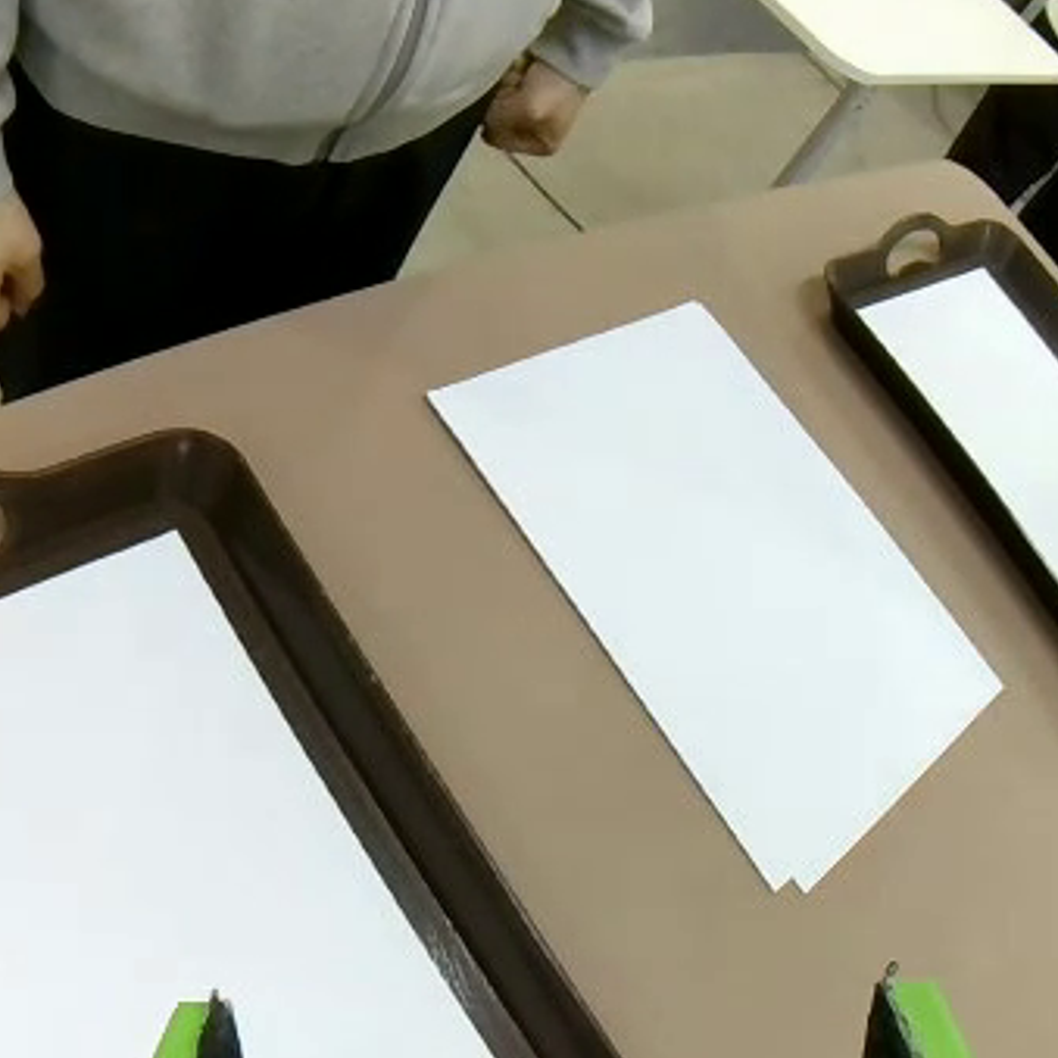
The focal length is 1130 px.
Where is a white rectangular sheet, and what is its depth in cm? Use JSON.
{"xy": [747, 594], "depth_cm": 57.7}
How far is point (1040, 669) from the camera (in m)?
0.651
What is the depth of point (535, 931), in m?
0.424
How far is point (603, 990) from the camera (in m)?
0.456
